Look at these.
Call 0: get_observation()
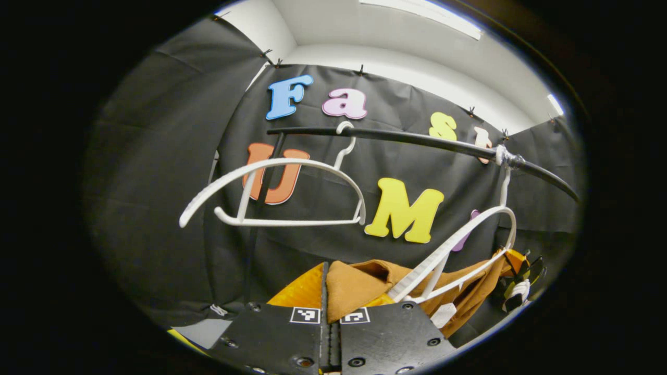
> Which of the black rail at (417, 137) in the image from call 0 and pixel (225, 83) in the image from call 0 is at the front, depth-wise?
the black rail at (417, 137) in the image from call 0
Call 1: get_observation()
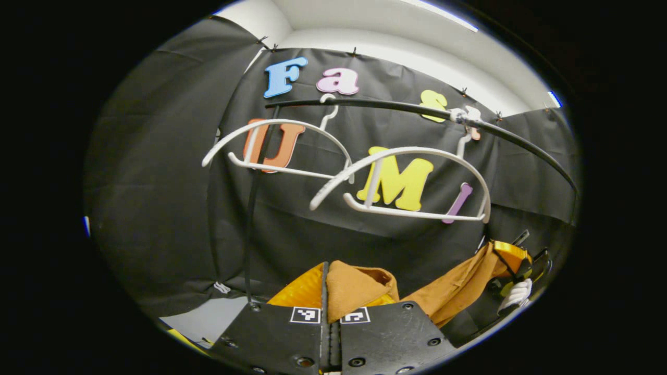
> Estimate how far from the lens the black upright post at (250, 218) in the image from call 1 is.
361mm
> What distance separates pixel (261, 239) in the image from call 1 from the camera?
789mm
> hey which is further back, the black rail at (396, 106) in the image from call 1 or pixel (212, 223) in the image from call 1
pixel (212, 223) in the image from call 1
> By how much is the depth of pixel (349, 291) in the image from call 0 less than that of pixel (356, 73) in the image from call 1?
599mm
